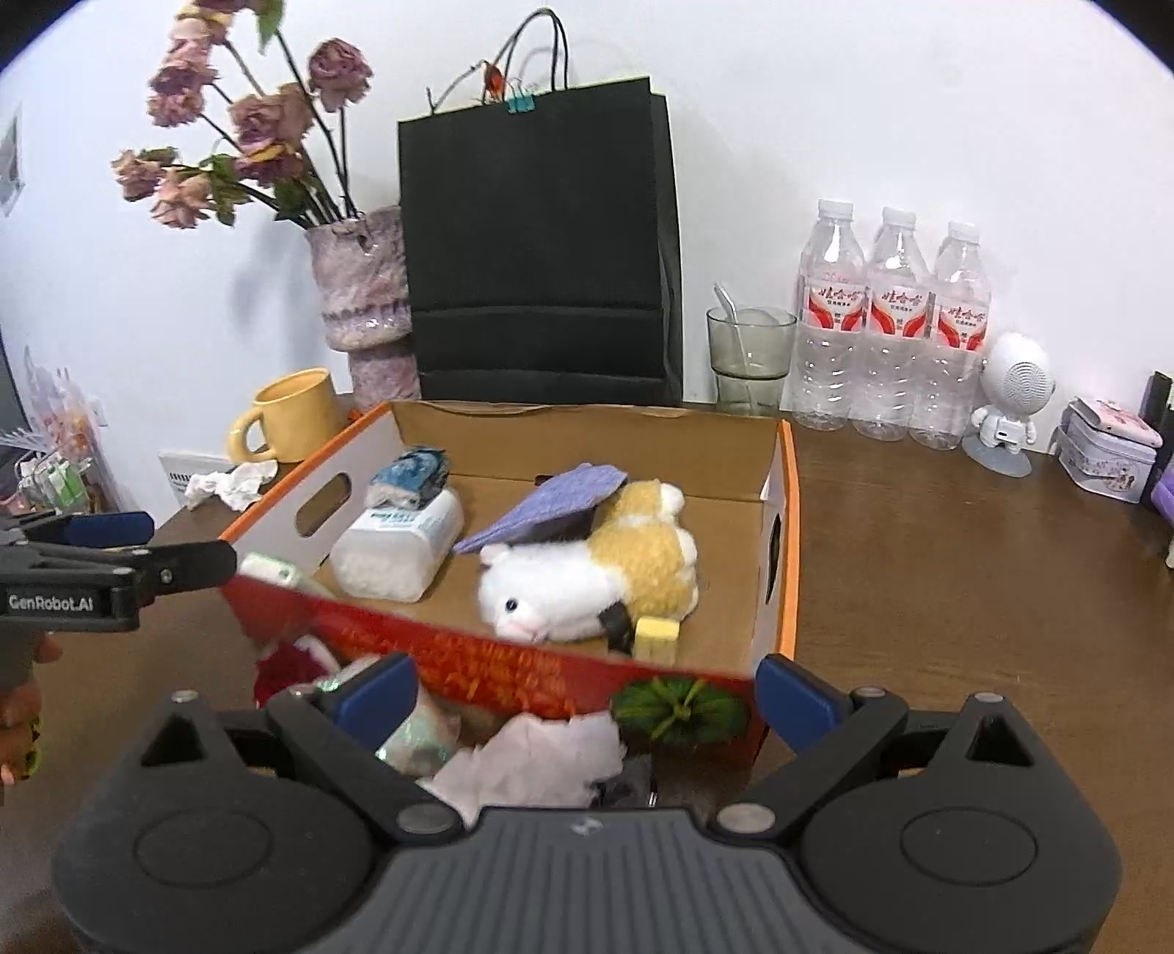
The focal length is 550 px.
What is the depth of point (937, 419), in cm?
46.3
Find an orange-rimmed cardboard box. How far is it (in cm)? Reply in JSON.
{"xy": [731, 468], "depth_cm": 39.9}
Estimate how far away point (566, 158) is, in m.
0.382
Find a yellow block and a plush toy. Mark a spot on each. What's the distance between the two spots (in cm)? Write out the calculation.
Yellow block: pixel (658, 634), depth ≈ 26.6 cm
Plush toy: pixel (540, 591), depth ≈ 28.4 cm
Gap in the image plane ≈ 6.3 cm
Depth gap = 28.4 − 26.6 = 1.8 cm
Distance = √(gap in the image plane² + depth gap²) = √(6.3² + 1.8²) = 6.6 cm
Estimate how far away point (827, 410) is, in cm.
50.3
